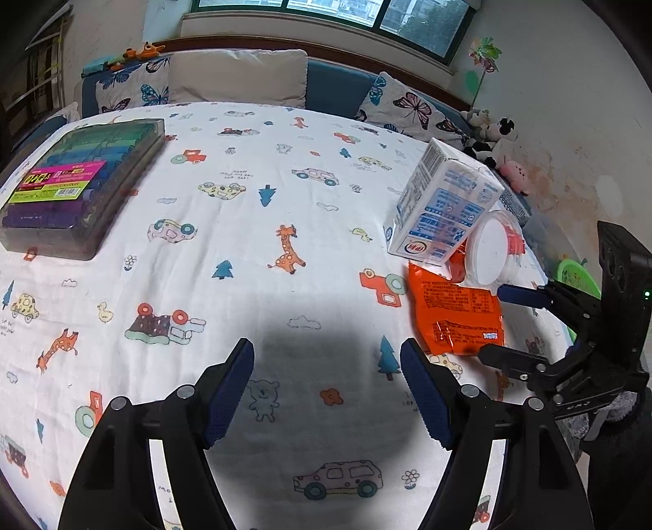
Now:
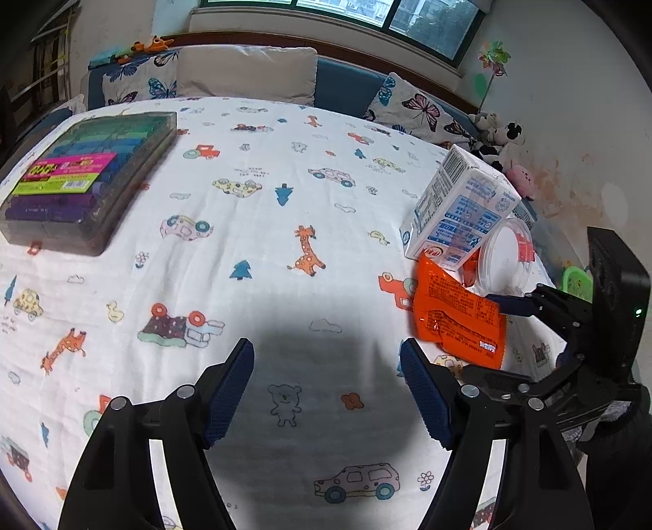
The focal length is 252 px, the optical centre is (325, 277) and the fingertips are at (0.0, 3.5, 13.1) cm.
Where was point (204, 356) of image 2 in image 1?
[186, 353]
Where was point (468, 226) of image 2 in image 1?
[450, 219]
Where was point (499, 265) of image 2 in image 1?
[486, 258]
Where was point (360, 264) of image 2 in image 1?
[340, 261]
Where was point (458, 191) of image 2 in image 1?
[437, 184]
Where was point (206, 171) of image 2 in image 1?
[193, 176]
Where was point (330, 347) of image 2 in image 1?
[309, 343]
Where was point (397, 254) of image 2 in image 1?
[380, 250]
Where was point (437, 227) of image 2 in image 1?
[418, 221]
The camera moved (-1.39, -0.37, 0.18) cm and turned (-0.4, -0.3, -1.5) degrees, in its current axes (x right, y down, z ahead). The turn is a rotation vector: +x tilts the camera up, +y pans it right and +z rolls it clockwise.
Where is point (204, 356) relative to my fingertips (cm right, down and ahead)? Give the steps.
Match in image 1: (186, 353)
Lens distortion: too large to triangulate
Depth by eye ≈ 13.2 cm
Right of the camera ≈ -7.2 cm
Down from the camera ≈ 4.7 cm
From the fingertips = (right, down, depth) − fingertips = (-7.2, 4.7, 13.2) − (0.0, 3.5, 13.1) = (-7.2, 1.2, 0.1) cm
Between the fingers? no
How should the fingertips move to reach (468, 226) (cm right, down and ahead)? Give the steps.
Match in image 1: (450, 219)
Lens distortion: too large to triangulate
Depth by eye ≈ 18.4 cm
Right of the camera ≈ 12.0 cm
Down from the camera ≈ -4.3 cm
From the fingertips = (right, down, depth) − fingertips = (12.0, -4.3, 18.4) − (0.0, 3.5, 13.1) = (12.0, -7.8, 5.3) cm
Between the fingers? no
